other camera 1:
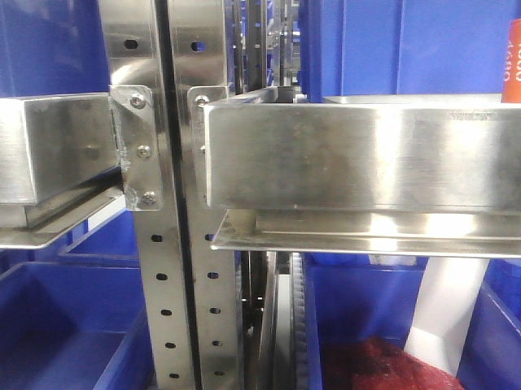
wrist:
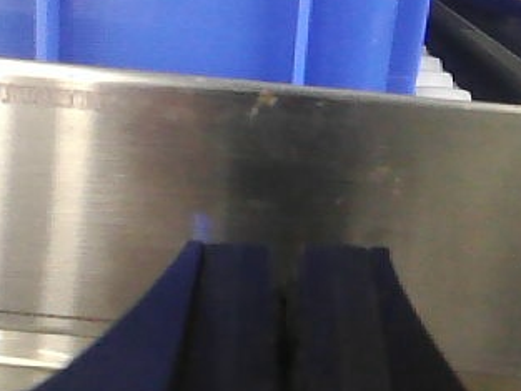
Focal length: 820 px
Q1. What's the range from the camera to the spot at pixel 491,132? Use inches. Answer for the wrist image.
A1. 7 in

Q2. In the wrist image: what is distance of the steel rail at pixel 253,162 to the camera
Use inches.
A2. 8 in

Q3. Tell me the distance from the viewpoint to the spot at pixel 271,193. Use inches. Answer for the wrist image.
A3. 8 in

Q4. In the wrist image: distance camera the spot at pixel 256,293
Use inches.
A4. 4 in

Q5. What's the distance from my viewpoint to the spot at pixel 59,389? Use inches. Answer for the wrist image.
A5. 3 in

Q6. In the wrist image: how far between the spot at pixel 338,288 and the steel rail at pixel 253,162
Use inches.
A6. 4 in

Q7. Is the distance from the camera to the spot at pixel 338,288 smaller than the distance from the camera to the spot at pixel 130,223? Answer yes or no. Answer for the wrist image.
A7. yes

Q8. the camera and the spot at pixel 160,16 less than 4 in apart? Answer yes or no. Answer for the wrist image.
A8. no

